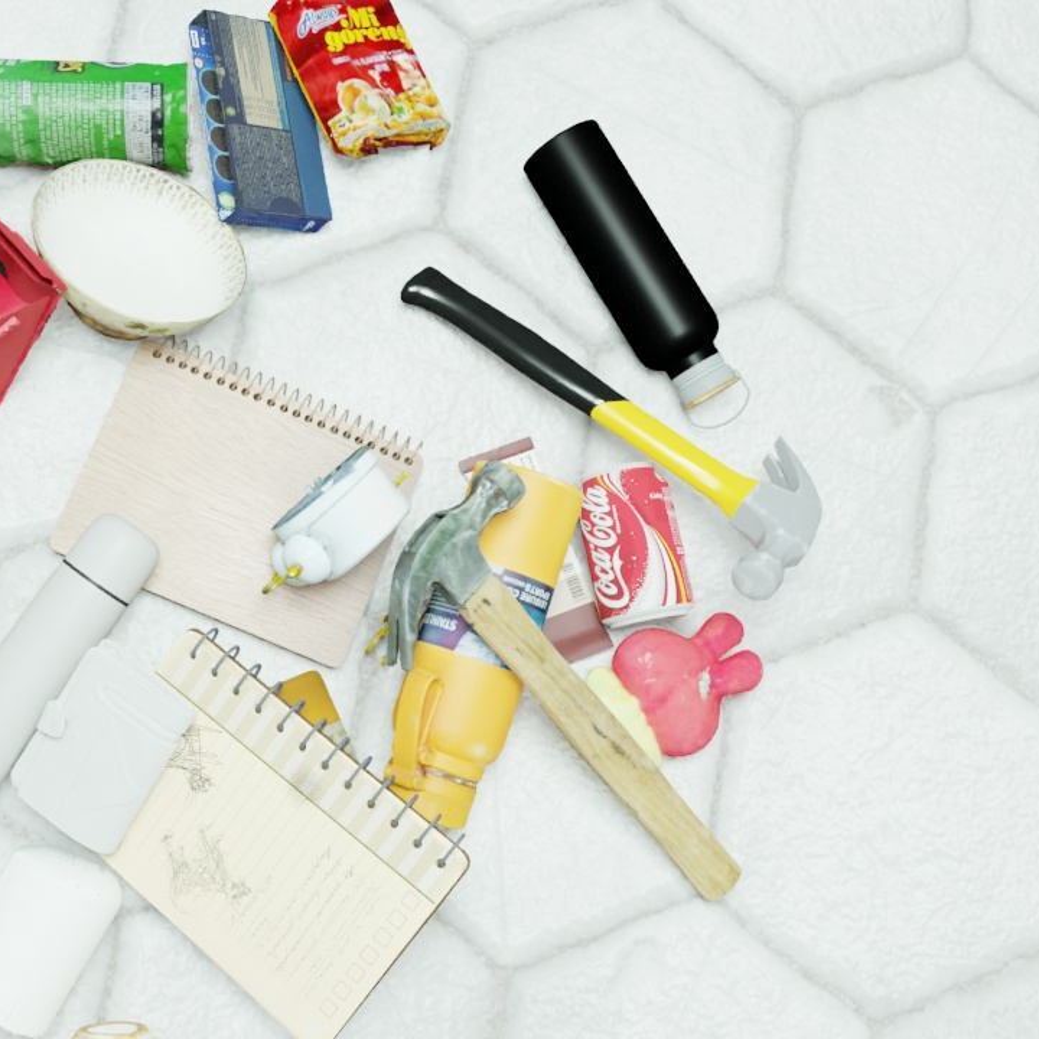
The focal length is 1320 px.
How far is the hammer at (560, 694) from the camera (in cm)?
83.4
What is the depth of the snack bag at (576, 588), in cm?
91.6
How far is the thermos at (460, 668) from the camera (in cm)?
86.1
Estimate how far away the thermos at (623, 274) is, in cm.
93.3
